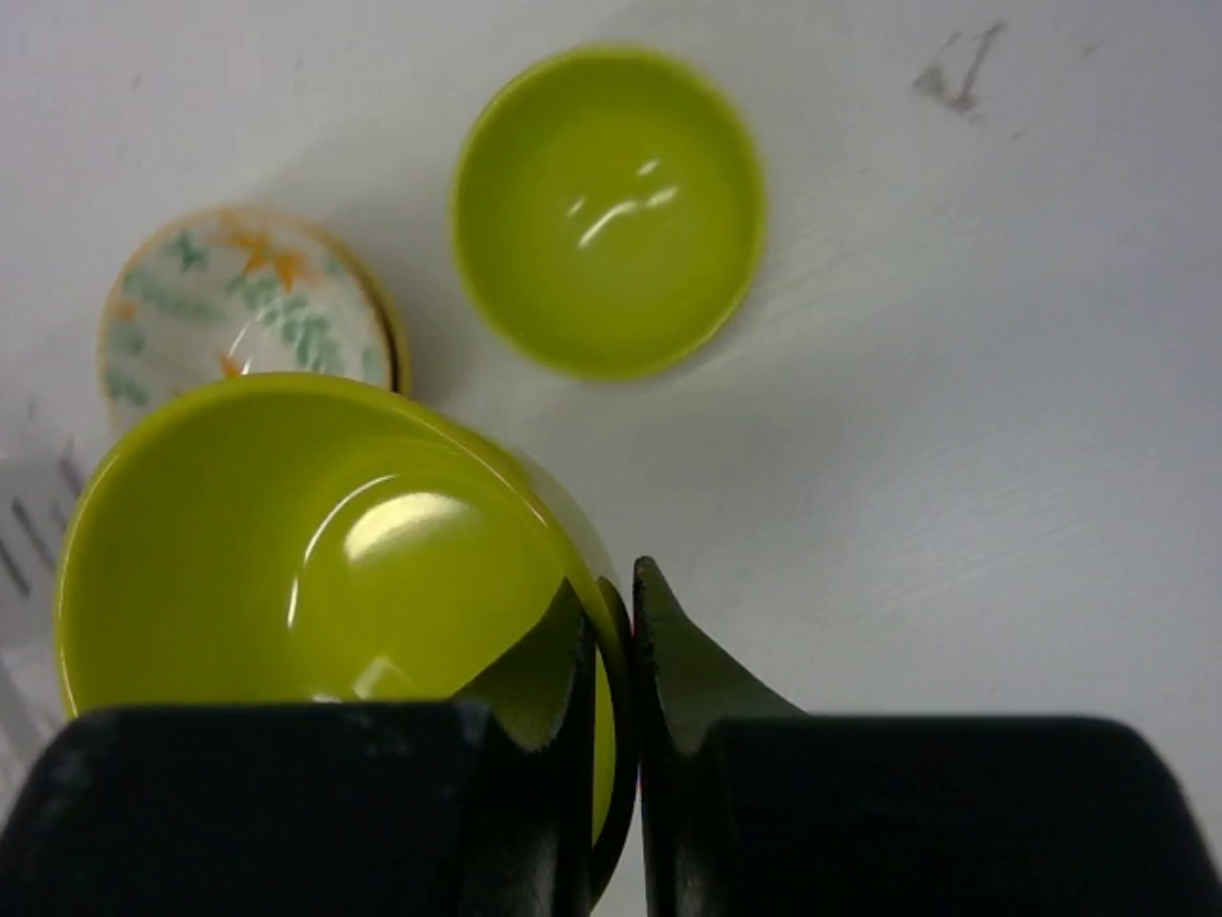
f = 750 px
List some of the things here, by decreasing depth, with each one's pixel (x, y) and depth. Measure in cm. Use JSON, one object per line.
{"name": "white plastic basket", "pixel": [39, 493], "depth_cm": 35.1}
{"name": "white floral bowl", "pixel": [218, 293], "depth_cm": 30.5}
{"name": "small green bowl", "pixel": [608, 203], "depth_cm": 28.7}

